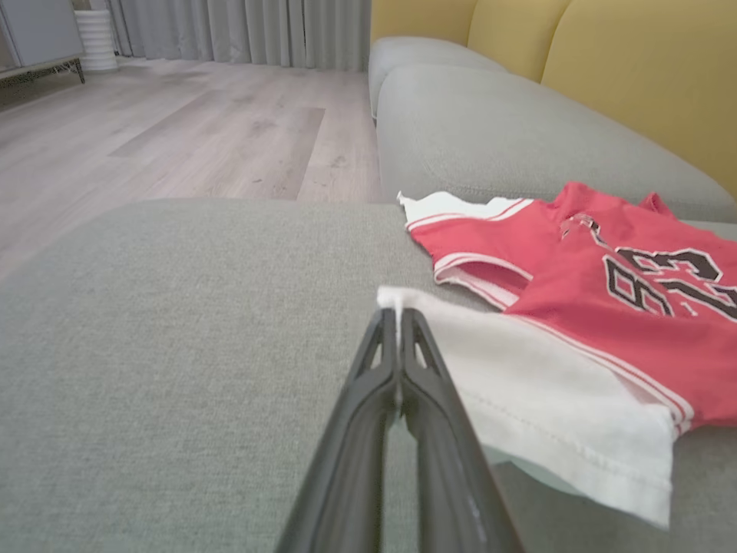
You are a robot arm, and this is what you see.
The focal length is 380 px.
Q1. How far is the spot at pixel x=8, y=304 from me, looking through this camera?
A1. Roughly 10.0 inches

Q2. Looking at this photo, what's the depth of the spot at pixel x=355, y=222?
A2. Roughly 13.5 inches

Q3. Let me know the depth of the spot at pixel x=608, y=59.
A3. Roughly 40.0 inches

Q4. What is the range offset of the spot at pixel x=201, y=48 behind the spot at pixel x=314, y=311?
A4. Roughly 117.4 inches

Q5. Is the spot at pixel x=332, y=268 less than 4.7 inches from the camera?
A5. Nope

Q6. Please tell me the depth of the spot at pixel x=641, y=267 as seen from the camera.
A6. Roughly 10.7 inches

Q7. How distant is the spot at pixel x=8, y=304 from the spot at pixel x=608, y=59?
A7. Roughly 53.3 inches

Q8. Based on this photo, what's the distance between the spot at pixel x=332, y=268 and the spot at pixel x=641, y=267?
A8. Roughly 9.3 inches

